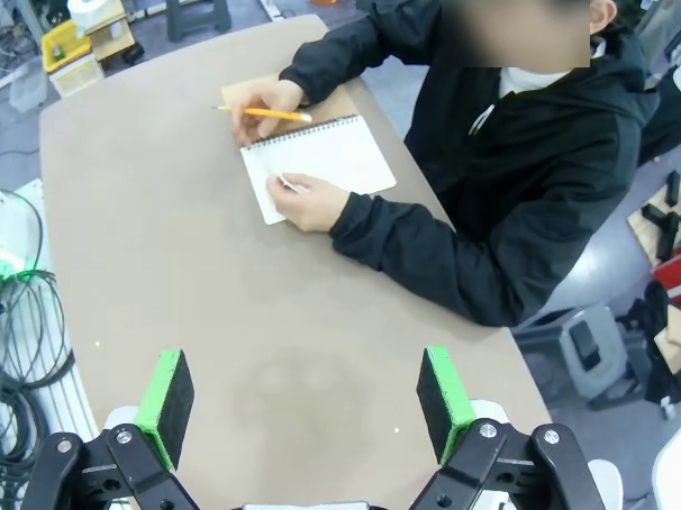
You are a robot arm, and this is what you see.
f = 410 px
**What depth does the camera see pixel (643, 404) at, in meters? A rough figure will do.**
About 1.47 meters

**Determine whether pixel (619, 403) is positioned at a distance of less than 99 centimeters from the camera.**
Nope

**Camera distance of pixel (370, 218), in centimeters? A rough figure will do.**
About 53 centimeters

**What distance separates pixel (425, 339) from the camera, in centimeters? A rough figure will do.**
About 54 centimeters

